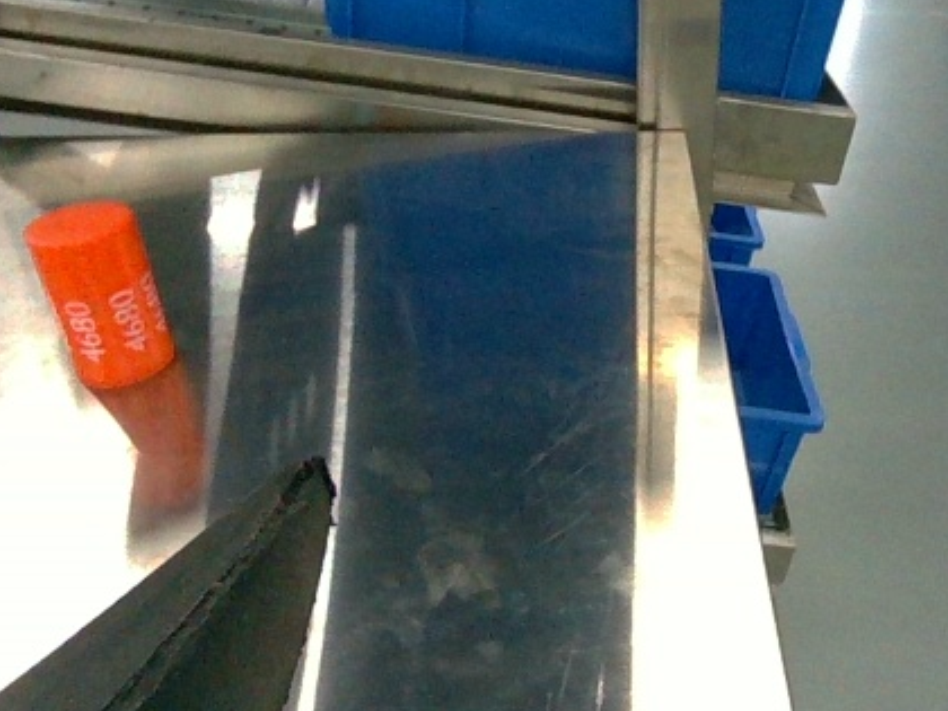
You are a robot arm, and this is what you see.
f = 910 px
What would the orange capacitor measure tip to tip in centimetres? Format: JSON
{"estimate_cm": 9.1}

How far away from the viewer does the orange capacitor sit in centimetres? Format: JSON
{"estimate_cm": 41.1}

